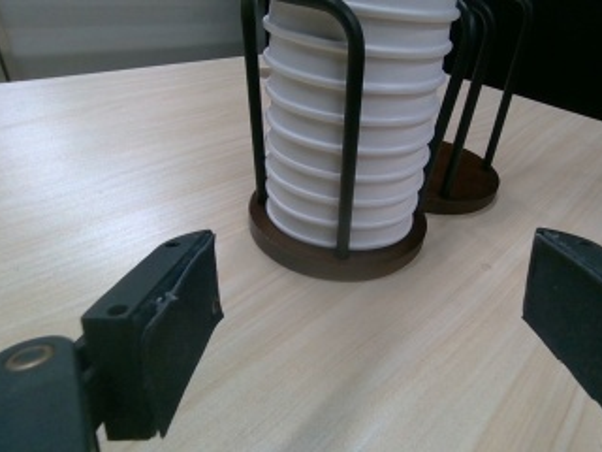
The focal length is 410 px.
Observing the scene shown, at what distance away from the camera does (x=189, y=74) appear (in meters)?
0.487

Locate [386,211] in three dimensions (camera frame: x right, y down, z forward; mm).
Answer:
(43, -7, 204)

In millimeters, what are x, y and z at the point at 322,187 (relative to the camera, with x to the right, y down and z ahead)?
(11, -18, 194)

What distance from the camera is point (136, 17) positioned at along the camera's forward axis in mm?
1408

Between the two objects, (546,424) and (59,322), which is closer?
(546,424)

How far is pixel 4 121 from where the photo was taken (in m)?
0.340

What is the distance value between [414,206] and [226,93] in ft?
0.971

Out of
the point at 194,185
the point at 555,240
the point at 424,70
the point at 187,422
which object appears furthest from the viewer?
the point at 194,185

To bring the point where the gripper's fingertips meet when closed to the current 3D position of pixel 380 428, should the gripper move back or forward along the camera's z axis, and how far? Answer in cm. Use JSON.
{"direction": "forward", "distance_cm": 3.6}

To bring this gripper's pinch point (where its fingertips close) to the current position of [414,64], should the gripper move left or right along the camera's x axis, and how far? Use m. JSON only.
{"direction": "right", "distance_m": 0.028}

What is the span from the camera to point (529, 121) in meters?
0.443

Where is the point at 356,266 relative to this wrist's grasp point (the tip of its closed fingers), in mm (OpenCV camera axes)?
(10, 13, 94)

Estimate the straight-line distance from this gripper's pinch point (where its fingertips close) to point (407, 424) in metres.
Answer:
0.079

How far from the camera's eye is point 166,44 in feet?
4.990

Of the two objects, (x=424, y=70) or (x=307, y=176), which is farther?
(x=307, y=176)

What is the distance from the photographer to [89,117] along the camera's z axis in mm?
361

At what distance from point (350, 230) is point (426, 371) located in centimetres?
7.5

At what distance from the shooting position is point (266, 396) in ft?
0.515

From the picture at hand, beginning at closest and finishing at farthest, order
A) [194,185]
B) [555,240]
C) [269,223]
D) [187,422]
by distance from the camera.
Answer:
[555,240] → [187,422] → [269,223] → [194,185]

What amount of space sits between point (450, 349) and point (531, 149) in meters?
0.282

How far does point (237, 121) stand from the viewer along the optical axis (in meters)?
0.380

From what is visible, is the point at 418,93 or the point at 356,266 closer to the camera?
the point at 418,93

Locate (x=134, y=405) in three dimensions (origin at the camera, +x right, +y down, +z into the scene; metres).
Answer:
(-0.026, 0.028, 0.066)

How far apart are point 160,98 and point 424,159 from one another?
30.3cm

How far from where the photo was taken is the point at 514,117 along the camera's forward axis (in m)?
0.451

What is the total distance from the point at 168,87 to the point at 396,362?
384mm

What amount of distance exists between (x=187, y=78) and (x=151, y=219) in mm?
283
